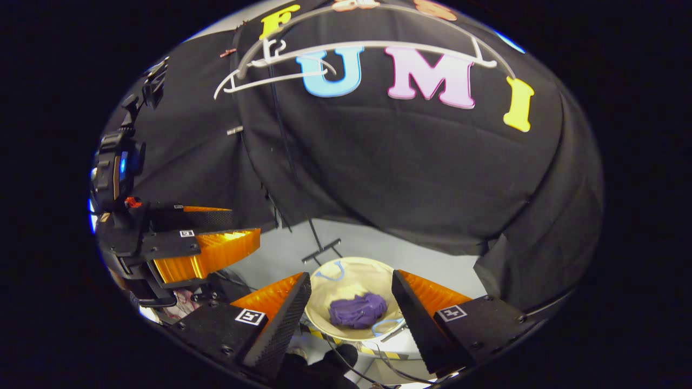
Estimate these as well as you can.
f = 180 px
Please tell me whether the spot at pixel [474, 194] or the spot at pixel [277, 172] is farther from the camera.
spot at pixel [277, 172]
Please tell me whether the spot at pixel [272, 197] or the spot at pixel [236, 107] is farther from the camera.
spot at pixel [272, 197]
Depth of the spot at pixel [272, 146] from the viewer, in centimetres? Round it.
94
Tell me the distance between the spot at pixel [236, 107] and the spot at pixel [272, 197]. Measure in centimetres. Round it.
75
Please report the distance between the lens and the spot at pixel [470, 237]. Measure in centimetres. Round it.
87
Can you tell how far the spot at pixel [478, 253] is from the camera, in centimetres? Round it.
90
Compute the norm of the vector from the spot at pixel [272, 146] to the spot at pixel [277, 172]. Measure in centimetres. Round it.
20
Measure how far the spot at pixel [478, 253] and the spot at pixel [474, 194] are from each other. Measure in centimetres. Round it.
60
